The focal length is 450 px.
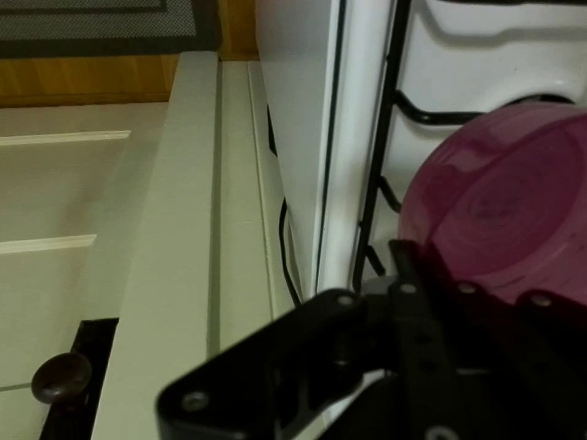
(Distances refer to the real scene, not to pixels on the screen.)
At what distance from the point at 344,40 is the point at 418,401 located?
0.641 feet

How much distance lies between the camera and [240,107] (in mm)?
910

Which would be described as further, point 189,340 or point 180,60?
point 180,60

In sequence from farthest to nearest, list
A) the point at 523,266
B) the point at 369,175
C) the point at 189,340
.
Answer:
the point at 189,340 → the point at 369,175 → the point at 523,266

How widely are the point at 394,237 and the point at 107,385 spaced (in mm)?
282

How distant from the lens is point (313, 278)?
1.153 ft

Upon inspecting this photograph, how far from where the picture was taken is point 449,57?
0.253 metres

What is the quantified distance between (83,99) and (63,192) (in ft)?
1.308

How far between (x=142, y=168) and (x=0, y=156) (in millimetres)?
312

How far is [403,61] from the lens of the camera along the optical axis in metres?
0.251

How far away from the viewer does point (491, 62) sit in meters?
0.258

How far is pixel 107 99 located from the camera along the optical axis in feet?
3.855

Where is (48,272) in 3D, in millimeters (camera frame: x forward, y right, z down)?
(710, -369, 79)

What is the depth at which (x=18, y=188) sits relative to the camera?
89.2 cm

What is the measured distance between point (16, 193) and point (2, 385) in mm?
441

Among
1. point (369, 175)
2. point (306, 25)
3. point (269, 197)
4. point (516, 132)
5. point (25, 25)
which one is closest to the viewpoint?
point (516, 132)

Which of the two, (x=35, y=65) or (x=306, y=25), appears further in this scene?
(x=35, y=65)

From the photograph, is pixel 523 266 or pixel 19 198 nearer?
pixel 523 266

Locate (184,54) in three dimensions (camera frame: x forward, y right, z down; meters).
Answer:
(1.095, -0.258, -0.395)

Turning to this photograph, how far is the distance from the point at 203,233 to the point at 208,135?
0.262 m

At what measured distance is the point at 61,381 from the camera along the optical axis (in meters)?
0.507

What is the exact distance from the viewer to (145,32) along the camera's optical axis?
42.20 inches

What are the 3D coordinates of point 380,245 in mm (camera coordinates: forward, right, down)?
(337, 66, 20)
